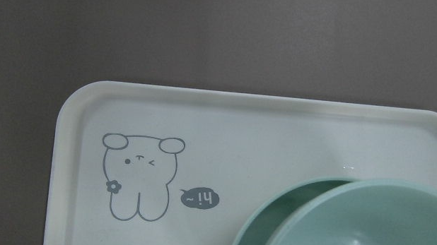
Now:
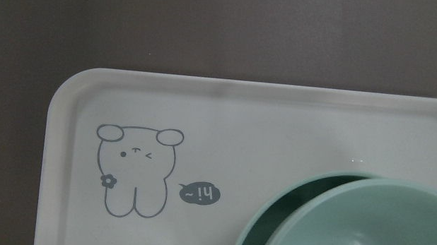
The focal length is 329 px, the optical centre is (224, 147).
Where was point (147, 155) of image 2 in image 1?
[150, 162]
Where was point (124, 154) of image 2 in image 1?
[128, 161]
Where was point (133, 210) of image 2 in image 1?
[137, 213]
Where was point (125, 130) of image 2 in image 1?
[129, 138]
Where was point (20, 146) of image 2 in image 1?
[29, 153]
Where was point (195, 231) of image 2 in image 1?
[195, 234]
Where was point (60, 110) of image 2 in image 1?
[68, 120]
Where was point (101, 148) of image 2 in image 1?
[106, 156]
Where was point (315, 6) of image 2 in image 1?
[309, 21]
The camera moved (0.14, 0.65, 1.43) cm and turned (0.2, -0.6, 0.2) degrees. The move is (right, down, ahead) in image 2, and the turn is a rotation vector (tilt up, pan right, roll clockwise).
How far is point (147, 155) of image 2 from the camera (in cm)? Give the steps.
Same point in image 1: (150, 162)
Lens distortion: small
With the camera's turn undone = (150, 162) rotated by (-0.2, 0.6, -0.2) degrees = (154, 163)
Disparity in y = 163 - 155 = 8 px, too small to triangulate
Depth by eye ~ 22.9 cm
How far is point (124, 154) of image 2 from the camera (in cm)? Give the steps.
Same point in image 1: (128, 161)
Lens distortion: small
With the camera's turn undone = (128, 161) rotated by (-0.2, 0.6, -0.2) degrees = (132, 162)
Disparity in x = 132 - 124 = 8 px, too small to triangulate
Depth by eye ~ 22.8 cm
